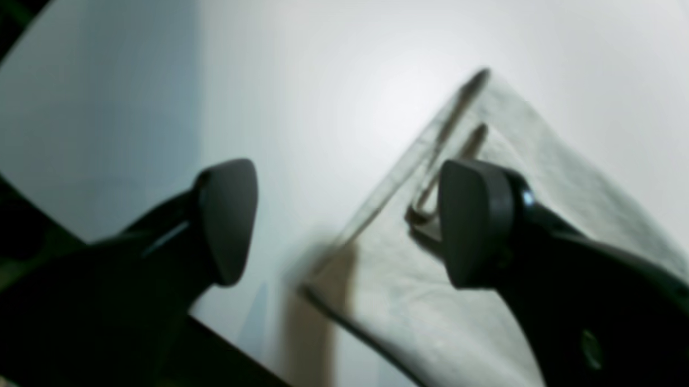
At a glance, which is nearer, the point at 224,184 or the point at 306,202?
the point at 224,184

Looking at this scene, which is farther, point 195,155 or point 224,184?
point 195,155

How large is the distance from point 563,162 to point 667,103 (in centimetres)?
10.9

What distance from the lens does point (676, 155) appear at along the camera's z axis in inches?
8.62

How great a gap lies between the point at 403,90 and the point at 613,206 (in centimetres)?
16.9

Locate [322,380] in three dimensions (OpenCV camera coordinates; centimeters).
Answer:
(-1.2, 10.7, 17.1)

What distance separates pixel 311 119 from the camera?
183 mm

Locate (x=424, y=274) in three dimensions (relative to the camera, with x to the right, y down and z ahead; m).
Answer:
(0.049, 0.049, 0.184)

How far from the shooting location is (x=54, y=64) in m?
0.168

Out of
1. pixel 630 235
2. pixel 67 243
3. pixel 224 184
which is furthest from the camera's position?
pixel 630 235

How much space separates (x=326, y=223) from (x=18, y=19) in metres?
0.204

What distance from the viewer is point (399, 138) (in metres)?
0.190

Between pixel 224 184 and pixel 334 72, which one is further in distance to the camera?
pixel 334 72

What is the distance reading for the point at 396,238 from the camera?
184mm

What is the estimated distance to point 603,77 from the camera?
0.711 ft

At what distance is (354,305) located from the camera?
17.6cm

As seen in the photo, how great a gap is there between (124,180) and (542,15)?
11.55 inches

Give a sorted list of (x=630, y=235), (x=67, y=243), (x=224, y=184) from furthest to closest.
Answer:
(x=630, y=235) > (x=67, y=243) > (x=224, y=184)

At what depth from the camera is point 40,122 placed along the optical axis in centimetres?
16.4

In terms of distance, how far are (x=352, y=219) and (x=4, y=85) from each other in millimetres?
202

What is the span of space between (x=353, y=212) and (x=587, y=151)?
0.172 m

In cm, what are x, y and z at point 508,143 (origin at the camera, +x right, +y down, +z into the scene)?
(10.9, -3.3, 20.0)

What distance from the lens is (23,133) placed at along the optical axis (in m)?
0.162
